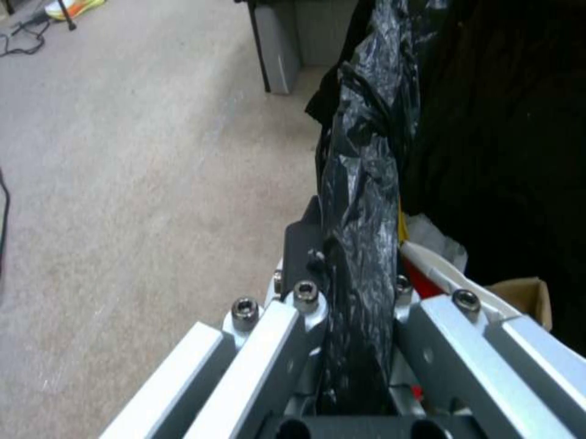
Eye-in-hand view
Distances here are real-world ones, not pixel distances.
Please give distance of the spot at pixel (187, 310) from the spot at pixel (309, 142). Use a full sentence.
The real-world distance between the spot at pixel (187, 310) and the spot at pixel (309, 142) is approximately 37.3 centimeters.
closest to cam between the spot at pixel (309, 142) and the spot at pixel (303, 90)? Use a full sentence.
When the spot at pixel (309, 142) and the spot at pixel (303, 90) are compared by distance to the camera, the closer is the spot at pixel (309, 142).
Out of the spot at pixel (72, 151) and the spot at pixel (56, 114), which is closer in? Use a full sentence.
For the spot at pixel (72, 151) versus the spot at pixel (56, 114), closer to the camera is the spot at pixel (72, 151).
